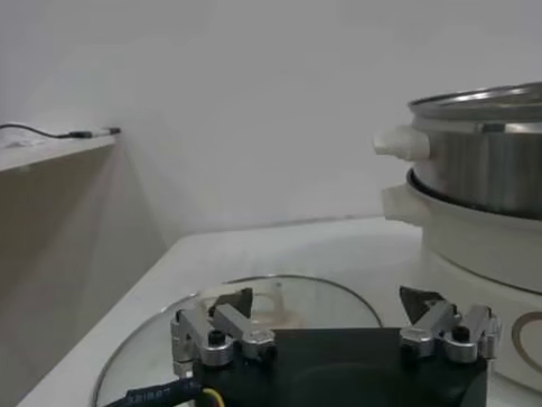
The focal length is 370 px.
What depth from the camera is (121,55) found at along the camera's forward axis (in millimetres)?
667

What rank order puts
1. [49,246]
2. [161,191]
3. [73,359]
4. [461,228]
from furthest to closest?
1. [49,246]
2. [161,191]
3. [73,359]
4. [461,228]

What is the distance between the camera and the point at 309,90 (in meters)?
0.640

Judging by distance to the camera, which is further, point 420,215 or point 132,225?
point 132,225

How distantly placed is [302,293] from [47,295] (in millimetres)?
650

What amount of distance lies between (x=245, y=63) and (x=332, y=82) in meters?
0.152

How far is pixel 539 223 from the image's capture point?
213 millimetres

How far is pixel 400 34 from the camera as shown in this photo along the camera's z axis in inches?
23.28

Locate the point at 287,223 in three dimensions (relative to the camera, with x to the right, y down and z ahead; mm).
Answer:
(33, 39, 718)

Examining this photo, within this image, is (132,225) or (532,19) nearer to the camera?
(532,19)

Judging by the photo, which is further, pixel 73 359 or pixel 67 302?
pixel 67 302

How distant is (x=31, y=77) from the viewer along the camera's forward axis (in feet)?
2.303

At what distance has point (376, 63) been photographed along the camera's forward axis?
61.1cm

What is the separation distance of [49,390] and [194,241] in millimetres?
355

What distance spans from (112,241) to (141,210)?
3.84 inches

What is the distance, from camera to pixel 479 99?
40.9 cm

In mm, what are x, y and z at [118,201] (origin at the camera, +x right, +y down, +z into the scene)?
(-296, -4, 751)

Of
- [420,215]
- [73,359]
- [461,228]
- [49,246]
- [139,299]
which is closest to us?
[461,228]

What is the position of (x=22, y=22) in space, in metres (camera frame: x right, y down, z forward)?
(-0.423, -0.309, 0.676)

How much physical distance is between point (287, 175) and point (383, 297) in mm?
328

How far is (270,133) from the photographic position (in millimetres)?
672

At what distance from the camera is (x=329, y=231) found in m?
0.649

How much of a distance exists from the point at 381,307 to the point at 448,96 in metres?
0.255
